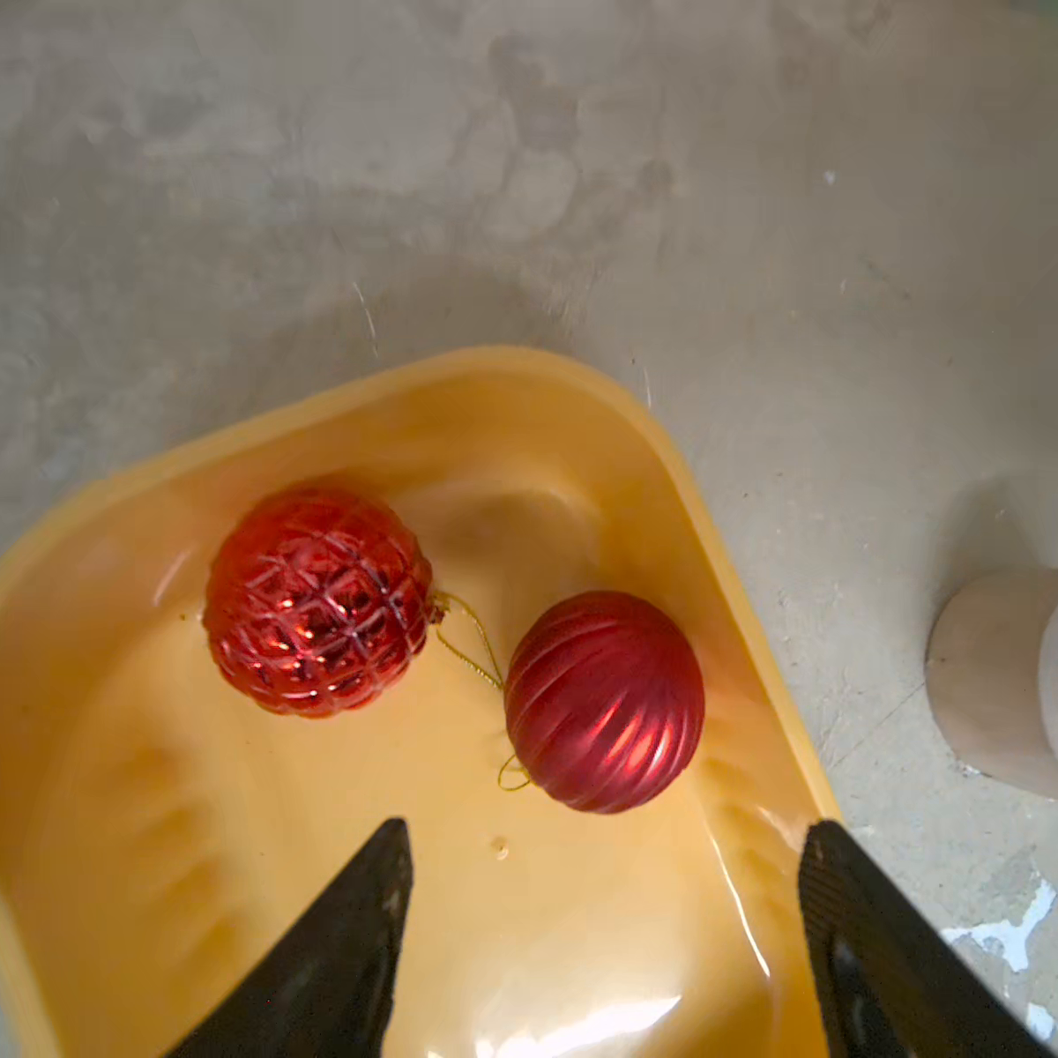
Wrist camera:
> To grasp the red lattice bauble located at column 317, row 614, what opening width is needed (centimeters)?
5.3 cm.
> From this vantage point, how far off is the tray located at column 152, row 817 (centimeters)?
15.6 cm.
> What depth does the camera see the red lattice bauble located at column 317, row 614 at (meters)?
0.143 m.
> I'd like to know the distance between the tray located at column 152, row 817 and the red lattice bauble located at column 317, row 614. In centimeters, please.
7.3 cm.
